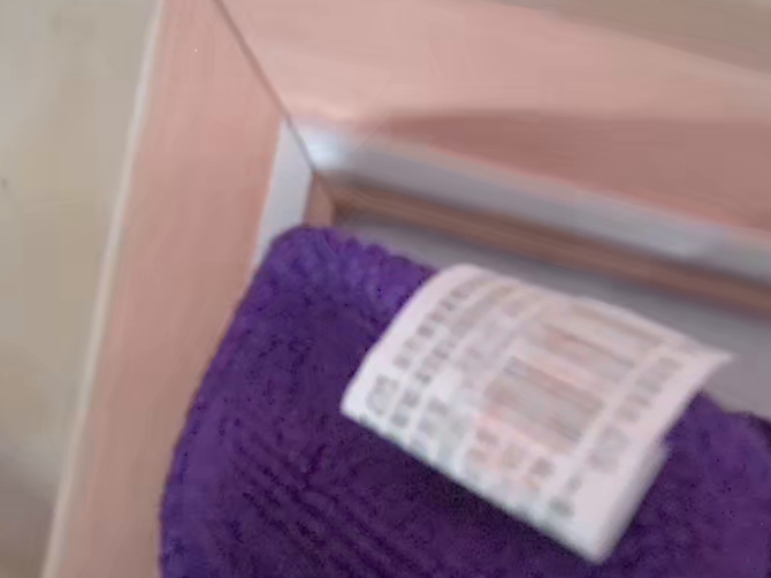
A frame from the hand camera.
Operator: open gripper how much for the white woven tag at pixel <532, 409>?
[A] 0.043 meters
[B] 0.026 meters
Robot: B
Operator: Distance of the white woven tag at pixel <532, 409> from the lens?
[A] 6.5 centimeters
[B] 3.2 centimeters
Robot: A
